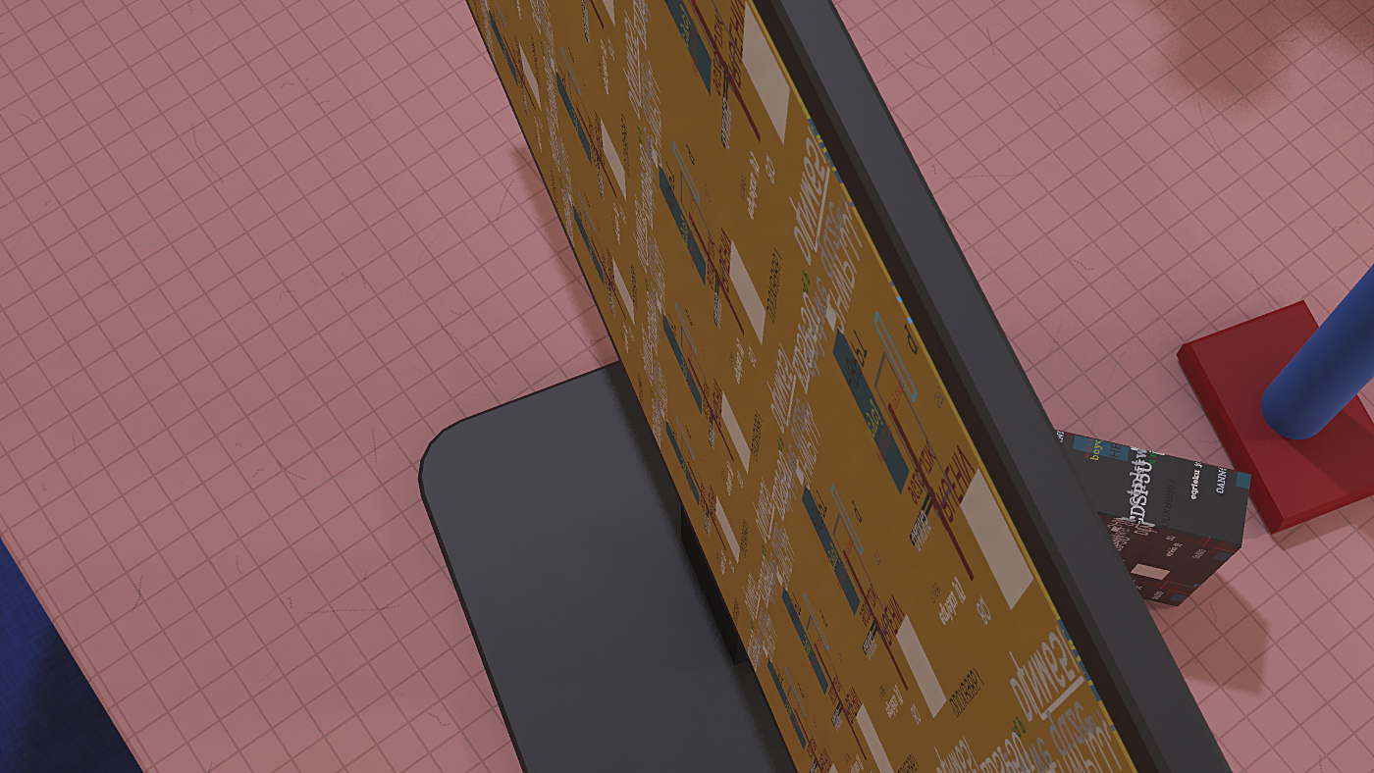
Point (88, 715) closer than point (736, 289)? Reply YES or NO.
NO
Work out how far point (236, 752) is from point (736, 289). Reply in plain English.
Around 40.9 centimeters, point to point.
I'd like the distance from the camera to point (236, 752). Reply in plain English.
66.8 centimeters, roughly.
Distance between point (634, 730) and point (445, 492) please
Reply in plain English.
About 12.3 centimeters, straight-line.
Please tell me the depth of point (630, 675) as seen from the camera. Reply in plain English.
Depth: 66.9 centimeters.
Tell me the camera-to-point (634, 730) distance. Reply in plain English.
66.1 centimeters from the camera.
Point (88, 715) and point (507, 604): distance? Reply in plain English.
Roughly 85.5 centimeters.
